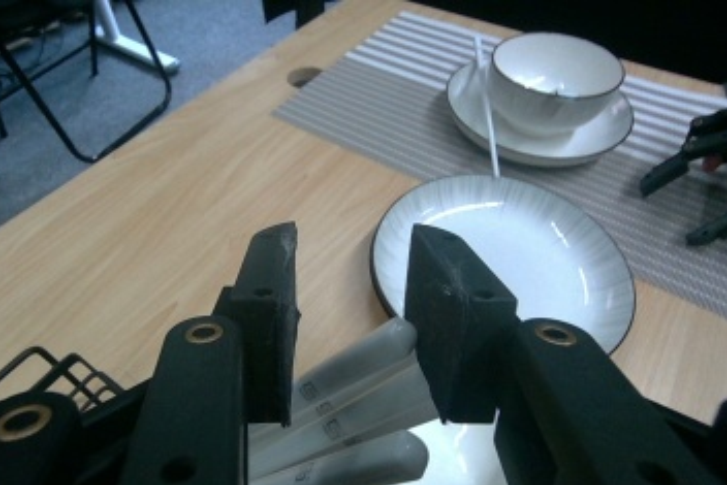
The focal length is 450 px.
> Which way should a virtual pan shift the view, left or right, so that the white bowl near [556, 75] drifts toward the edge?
Left
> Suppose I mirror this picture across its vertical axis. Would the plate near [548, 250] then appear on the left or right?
Left
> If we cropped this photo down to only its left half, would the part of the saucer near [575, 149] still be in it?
No
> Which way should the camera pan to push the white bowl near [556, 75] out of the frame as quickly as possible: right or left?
Left
